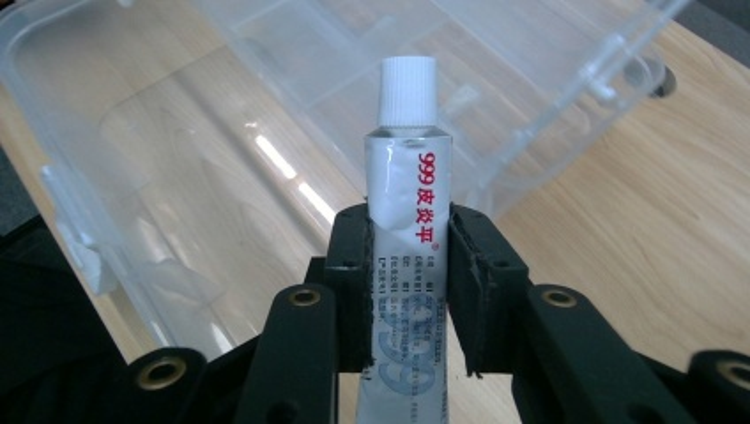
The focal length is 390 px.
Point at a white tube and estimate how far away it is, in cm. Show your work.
Position in the image: (402, 384)
Edges: (376, 240), (447, 241)
Size in the image = √((447 − 376)² + (241 − 240)²) = 71 px
Real size ≈ 1.7 cm
Distance = focal length × real size / size in the image = 390 × 1.7 / 71 = 9.3 cm
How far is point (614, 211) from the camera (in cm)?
32.1
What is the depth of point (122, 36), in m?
0.386
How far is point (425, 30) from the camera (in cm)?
39.4
